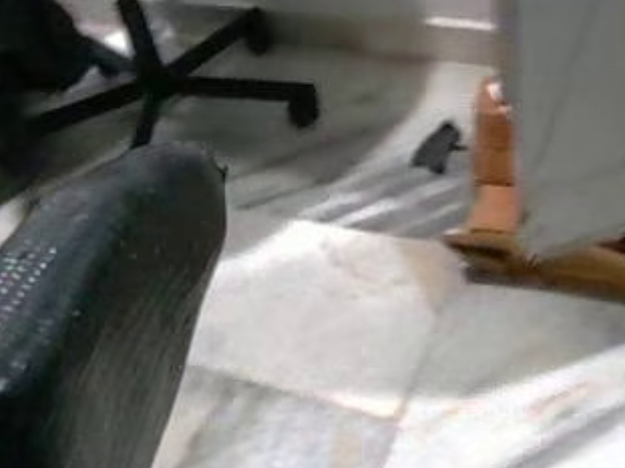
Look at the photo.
- depth from camera for the spot at pixel (x=292, y=302)
Use a full sentence.
- The spot at pixel (x=292, y=302) appears at a camera distance of 45 inches.
- Which sits in front relative to the camera, the spot at pixel (x=33, y=11) or the spot at pixel (x=220, y=205)? Use a full sentence.
- Measured from the camera, the closer of the spot at pixel (x=33, y=11) and the spot at pixel (x=220, y=205) is the spot at pixel (x=220, y=205).
- Could you estimate how far the spot at pixel (x=503, y=149) is from the camera? Use a full sentence.
- The z-distance from the camera to the spot at pixel (x=503, y=149) is 43 inches.
- What's the distance to the spot at pixel (x=439, y=378) from the camera position? Use a full sentence.
- Measured from the camera, the spot at pixel (x=439, y=378) is 39 inches away.
